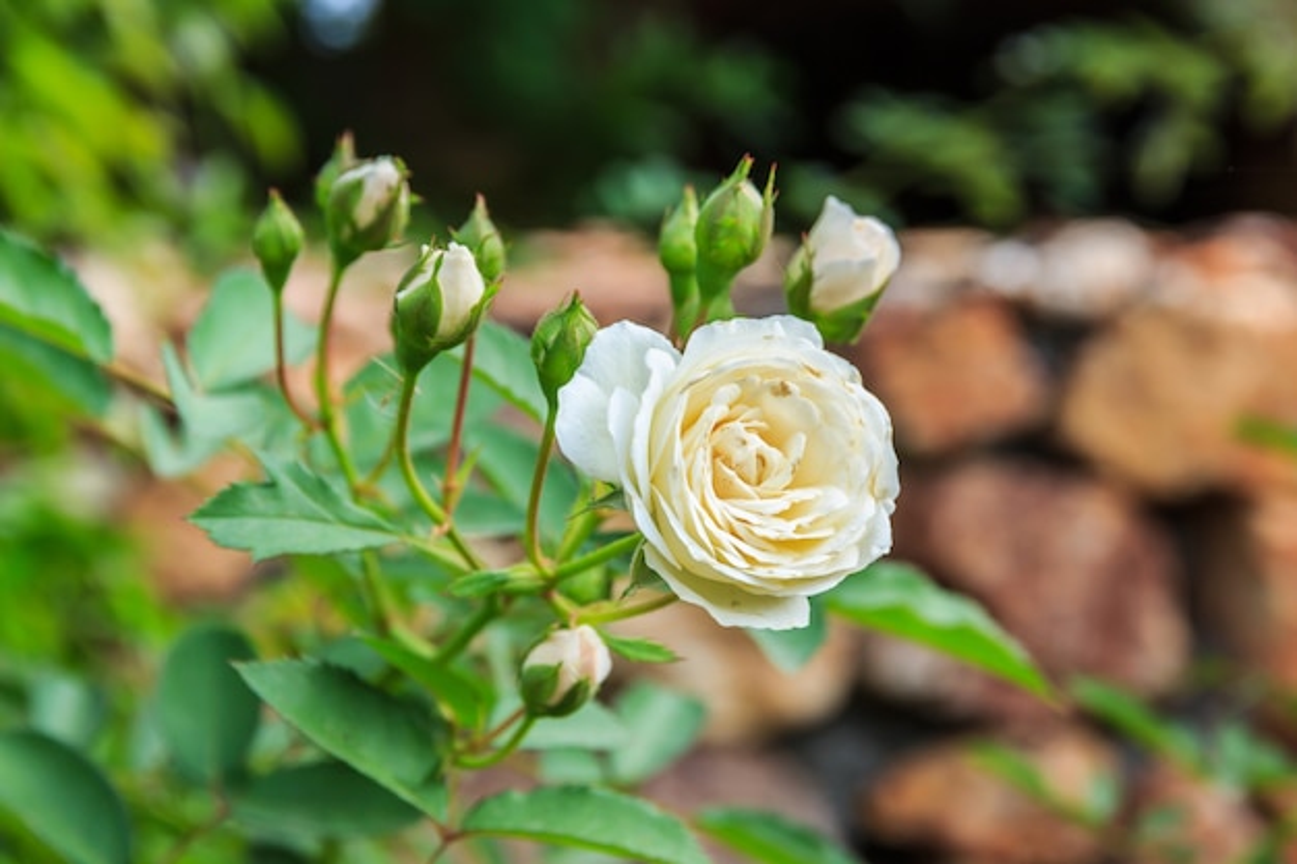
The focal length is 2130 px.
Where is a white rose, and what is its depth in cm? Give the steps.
Location: (736, 463)
Endpoints: (587, 351), (873, 558)
Size in pixels = √((873 - 587)² + (558 - 351)²) = 353 px
True size ≈ 6.6 cm
Depth = focal length · true size / size in pixels = 2130 · 6.6 / 353 = 39.8 cm
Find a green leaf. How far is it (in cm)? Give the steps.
Location: (933, 622)
Endpoints: (846, 581), (1049, 686)
Size in pixels = √((1049 - 846)² + (686 - 581)²) = 229 px
True size ≈ 5.4 cm
Depth = focal length · true size / size in pixels = 2130 · 5.4 / 229 = 50.2 cm
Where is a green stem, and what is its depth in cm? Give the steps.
Location: (324, 384)
Endpoints: (334, 264), (353, 492)
Size in pixels = √((353 - 334)² + (492 - 264)²) = 229 px
True size ≈ 5.1 cm
Depth = focal length · true size / size in pixels = 2130 · 5.1 / 229 = 47.4 cm
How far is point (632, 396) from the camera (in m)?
0.40
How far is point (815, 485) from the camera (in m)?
0.40
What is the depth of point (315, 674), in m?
0.44
